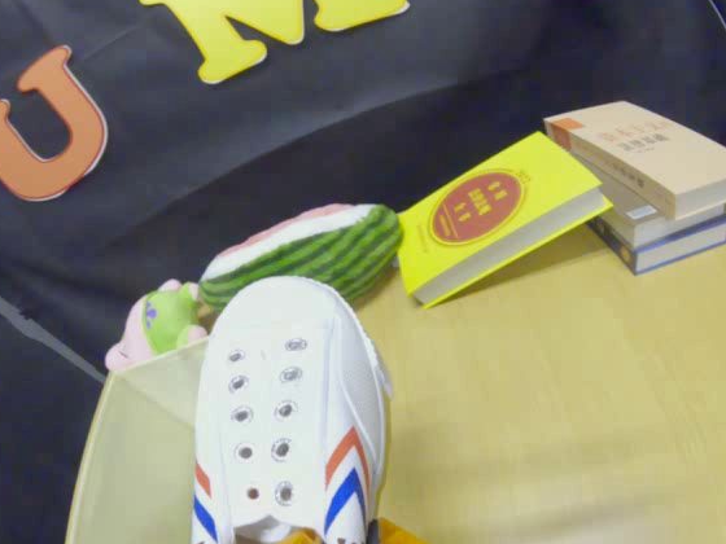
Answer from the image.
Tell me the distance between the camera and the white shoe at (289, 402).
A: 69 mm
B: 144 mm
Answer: B
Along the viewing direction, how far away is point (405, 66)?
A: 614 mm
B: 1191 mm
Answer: A
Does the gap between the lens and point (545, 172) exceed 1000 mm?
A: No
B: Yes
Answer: A
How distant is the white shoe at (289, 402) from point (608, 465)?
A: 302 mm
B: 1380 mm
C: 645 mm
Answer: A
